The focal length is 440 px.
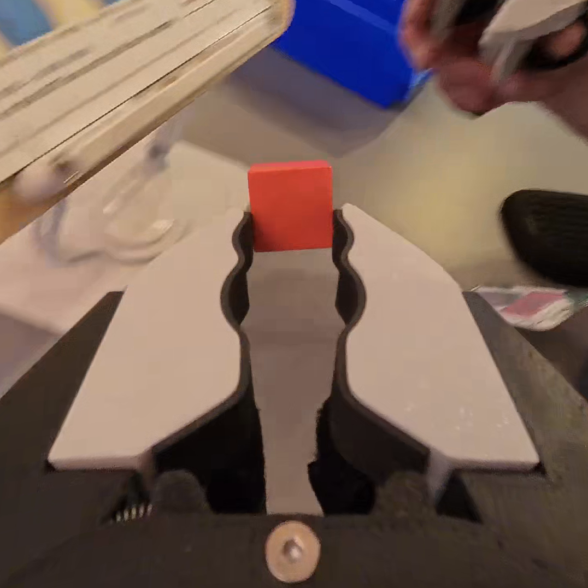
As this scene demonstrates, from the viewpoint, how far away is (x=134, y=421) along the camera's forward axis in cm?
6.9

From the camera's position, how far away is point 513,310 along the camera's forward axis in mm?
392

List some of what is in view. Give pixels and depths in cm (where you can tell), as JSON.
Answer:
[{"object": "black chair armrest", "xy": [574, 236], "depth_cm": 48.4}, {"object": "clear stand", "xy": [131, 207]}, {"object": "orange-red cube", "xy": [290, 206], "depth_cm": 13.2}]

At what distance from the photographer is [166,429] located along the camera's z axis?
0.068 metres

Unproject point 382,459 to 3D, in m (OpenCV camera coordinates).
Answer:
(0.014, 0.025, 0.072)

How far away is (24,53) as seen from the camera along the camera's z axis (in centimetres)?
19.5

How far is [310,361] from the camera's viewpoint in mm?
370

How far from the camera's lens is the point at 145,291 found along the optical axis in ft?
0.304

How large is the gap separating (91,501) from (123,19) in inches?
10.09

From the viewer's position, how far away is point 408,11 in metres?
0.258

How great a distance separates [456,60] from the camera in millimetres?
285

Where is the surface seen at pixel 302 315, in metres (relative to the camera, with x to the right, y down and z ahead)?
(0.007, 0.017, 0.389)
